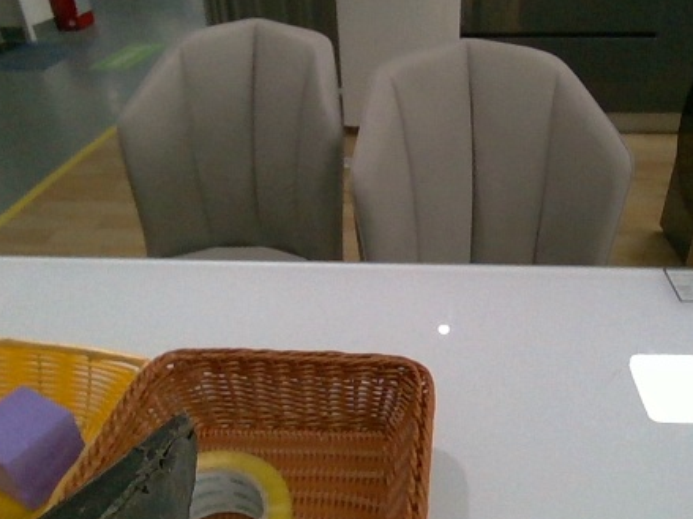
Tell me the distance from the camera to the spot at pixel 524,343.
about 668 millimetres
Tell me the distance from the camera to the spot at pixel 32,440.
about 483 millimetres
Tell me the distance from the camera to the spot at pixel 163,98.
about 1260 millimetres
